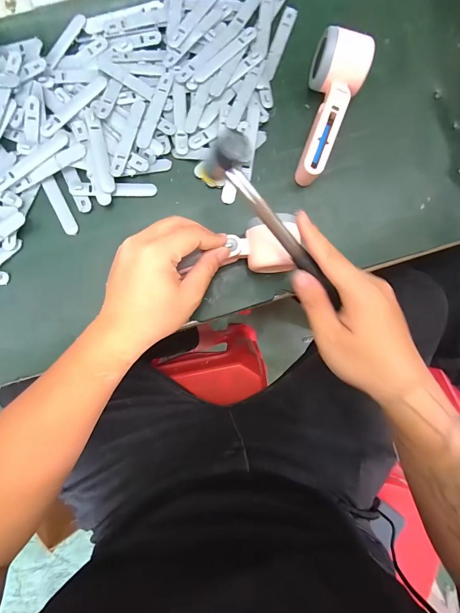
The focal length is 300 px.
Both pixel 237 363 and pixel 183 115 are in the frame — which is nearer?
pixel 183 115

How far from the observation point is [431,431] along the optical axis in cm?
24.4

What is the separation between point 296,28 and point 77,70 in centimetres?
26.9

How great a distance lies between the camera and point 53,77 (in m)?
0.35

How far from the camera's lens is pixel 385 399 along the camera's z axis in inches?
9.93

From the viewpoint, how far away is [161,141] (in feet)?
1.17

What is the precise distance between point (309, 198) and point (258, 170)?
2.79 inches

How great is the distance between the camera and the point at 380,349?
242 millimetres

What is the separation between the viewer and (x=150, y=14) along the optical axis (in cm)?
36.0

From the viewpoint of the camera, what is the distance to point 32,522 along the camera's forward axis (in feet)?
0.86

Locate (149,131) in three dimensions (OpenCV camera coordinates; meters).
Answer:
(-0.093, -0.201, 0.350)

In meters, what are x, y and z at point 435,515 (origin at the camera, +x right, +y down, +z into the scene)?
(0.186, 0.190, 0.277)

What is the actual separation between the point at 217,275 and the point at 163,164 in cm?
14.4

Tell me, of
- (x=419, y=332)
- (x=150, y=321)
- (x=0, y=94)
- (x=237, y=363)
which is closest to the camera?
(x=150, y=321)

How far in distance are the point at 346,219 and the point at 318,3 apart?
27.5cm

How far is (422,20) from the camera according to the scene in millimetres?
393

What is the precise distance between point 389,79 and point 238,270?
12.14 inches

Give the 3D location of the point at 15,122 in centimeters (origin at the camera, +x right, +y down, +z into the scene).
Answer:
(-23.7, -20.4, 33.7)

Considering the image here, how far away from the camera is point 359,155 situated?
38.2 centimetres

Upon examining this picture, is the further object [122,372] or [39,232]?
[39,232]

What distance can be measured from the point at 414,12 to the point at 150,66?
13.59 inches

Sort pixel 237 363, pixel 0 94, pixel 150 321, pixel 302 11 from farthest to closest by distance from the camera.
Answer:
pixel 237 363 → pixel 302 11 → pixel 0 94 → pixel 150 321
